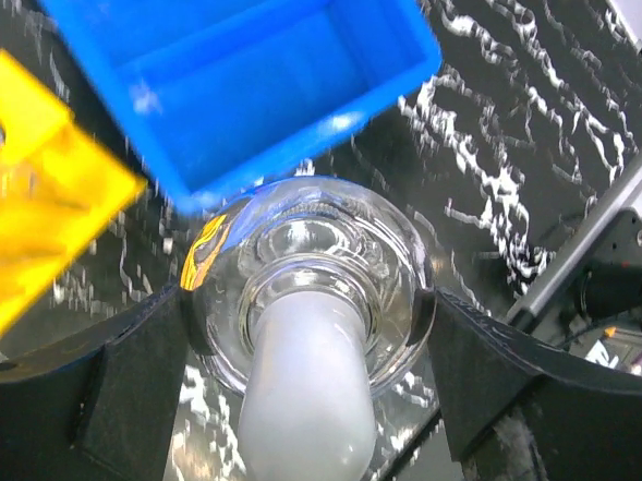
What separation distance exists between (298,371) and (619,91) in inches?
21.04

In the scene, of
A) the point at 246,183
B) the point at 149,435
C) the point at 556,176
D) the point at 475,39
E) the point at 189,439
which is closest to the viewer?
the point at 149,435

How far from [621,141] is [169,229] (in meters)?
0.473

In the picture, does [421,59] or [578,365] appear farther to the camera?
[421,59]

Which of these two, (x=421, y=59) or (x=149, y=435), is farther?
(x=421, y=59)

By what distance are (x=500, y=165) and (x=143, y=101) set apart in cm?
31.5

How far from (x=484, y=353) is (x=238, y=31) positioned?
25.9cm

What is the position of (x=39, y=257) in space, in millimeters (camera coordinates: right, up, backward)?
(-176, -11, -262)

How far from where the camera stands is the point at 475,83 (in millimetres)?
393

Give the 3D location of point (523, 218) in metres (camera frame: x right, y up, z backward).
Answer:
(0.197, 0.021, -0.412)

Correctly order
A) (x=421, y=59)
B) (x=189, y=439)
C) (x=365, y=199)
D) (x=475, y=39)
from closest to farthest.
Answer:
(x=365, y=199) → (x=421, y=59) → (x=189, y=439) → (x=475, y=39)

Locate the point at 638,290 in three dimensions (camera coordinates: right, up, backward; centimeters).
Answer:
(27.6, -4.4, -36.9)

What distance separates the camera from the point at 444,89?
1.253 ft

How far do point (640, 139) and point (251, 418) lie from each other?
55.7cm

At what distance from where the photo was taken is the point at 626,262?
443 millimetres

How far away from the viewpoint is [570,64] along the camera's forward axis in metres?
0.434

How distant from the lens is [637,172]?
0.465 meters

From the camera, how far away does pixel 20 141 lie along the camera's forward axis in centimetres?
19.6

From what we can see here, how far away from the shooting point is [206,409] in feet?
1.020

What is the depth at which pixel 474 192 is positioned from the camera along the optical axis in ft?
1.288

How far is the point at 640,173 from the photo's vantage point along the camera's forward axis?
0.467m
